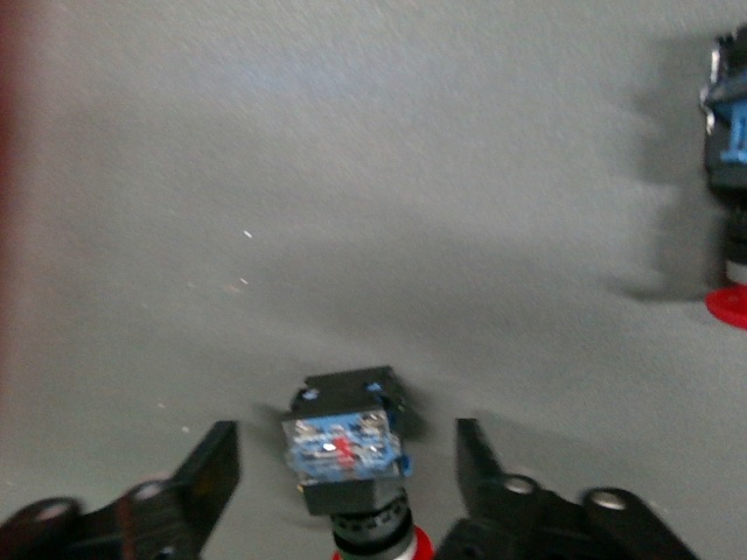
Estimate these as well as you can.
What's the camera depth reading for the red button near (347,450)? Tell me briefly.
The depth of the red button near (347,450) is 14.1 cm.
